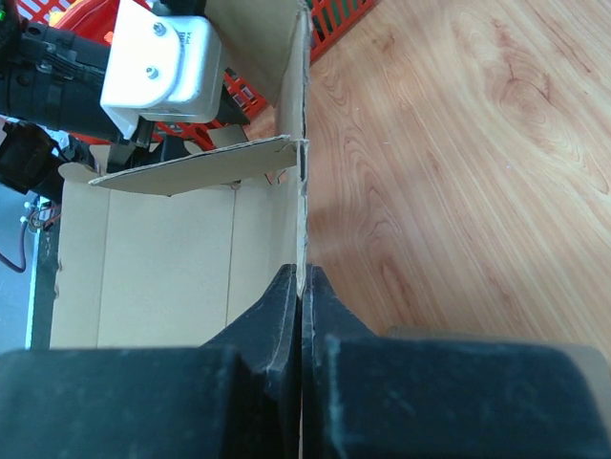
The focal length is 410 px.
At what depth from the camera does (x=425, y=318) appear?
1.202 feet

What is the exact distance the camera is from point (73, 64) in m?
0.225

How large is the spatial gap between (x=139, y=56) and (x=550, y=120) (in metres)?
0.374

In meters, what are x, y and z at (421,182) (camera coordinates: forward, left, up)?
(0.418, -0.118, 0.048)

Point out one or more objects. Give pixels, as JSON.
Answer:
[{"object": "paper box", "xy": [166, 258]}]

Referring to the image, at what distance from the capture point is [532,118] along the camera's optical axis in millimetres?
397

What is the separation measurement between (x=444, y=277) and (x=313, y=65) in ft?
1.091

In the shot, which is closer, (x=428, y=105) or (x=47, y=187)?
(x=428, y=105)

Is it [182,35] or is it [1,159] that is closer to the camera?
[182,35]

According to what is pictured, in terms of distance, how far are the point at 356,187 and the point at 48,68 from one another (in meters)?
0.302

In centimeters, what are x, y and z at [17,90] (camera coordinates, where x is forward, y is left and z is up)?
(21.9, 15.8, 7.6)

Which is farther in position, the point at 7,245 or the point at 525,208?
the point at 7,245

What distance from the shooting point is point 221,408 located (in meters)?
0.033

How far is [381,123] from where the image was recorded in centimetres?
46.5

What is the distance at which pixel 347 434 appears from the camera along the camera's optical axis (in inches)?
1.18

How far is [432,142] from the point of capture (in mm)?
430

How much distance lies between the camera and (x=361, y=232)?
0.423 m

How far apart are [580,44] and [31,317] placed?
2.436ft
